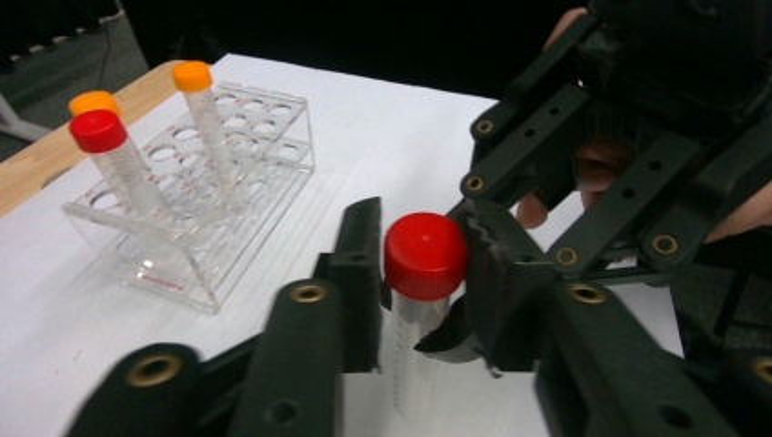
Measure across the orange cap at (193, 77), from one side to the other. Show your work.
True size ≈ 1.9 cm
Opposite edges: (193, 60), (193, 90)
Size in the image = 90 − 60 = 30 px
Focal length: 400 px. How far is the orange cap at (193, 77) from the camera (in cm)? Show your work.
Depth = focal length × true size / size in the image = 400 × 1.9 / 30 = 25.3 cm
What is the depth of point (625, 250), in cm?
10.5
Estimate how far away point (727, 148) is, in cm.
9.7
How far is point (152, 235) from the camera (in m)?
0.21
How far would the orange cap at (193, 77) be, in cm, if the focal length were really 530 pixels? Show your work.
Depth = focal length × true size / size in the image = 530 × 1.9 / 30 = 33.6 cm
